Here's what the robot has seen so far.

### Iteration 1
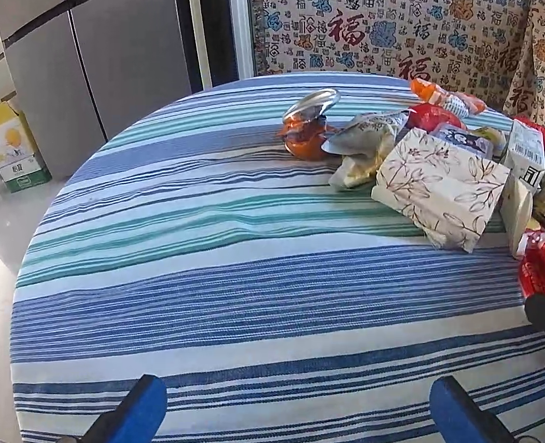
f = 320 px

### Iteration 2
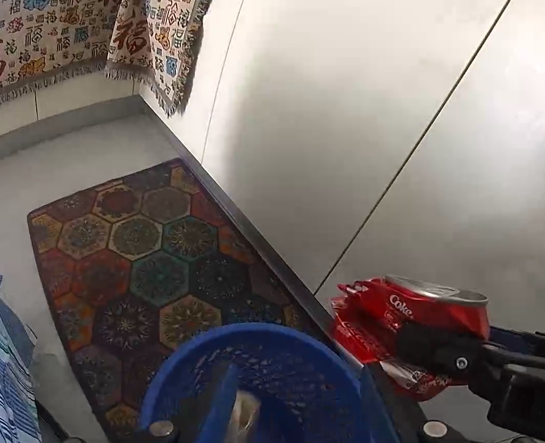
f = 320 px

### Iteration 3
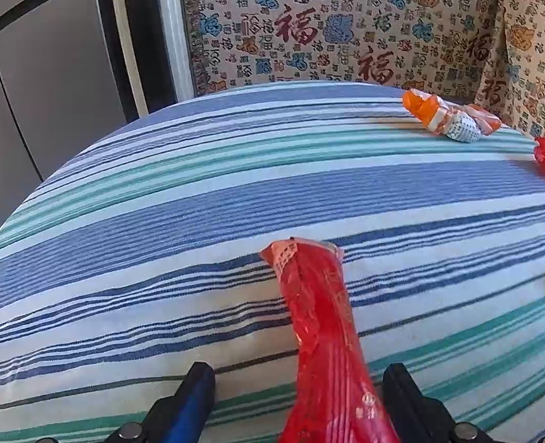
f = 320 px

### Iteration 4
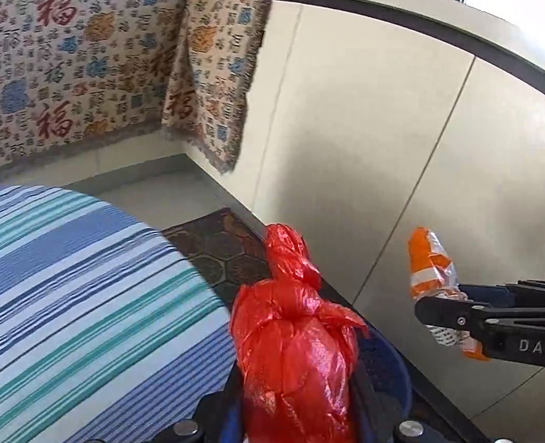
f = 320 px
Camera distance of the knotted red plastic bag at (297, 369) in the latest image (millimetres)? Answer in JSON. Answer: {"estimate_mm": 90}
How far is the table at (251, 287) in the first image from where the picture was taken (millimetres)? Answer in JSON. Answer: {"estimate_mm": 174}
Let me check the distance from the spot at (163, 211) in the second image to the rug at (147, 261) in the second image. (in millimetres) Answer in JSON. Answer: {"estimate_mm": 156}
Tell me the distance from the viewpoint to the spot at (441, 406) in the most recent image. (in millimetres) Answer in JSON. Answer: {"estimate_mm": 566}
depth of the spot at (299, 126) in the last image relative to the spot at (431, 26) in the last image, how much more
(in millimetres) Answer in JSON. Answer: {"estimate_mm": 300}
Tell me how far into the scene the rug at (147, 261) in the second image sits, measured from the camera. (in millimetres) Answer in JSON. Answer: {"estimate_mm": 632}
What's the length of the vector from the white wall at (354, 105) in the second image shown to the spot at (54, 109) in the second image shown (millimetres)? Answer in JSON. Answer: {"estimate_mm": 874}
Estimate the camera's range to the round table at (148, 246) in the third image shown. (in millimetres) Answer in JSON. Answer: {"estimate_mm": 172}
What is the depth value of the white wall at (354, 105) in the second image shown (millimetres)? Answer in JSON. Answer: {"estimate_mm": 391}
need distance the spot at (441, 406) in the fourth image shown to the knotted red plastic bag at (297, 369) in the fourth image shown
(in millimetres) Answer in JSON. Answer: {"estimate_mm": 716}
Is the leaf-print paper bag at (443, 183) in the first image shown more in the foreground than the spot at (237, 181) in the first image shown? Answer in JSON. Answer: {"estimate": true}
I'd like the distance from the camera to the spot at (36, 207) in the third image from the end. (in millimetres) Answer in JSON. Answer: {"estimate_mm": 645}
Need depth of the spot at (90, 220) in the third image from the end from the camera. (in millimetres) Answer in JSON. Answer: {"estimate_mm": 665}
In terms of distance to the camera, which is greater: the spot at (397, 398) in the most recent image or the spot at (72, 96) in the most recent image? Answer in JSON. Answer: {"estimate": "spot at (72, 96) in the most recent image"}
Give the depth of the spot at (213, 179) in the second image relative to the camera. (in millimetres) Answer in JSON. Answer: {"estimate_mm": 715}
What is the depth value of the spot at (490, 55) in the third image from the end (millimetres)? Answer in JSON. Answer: {"estimate_mm": 240}
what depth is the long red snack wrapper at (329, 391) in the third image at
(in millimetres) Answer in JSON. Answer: {"estimate_mm": 78}
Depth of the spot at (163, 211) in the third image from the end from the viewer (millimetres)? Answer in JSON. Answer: {"estimate_mm": 745}
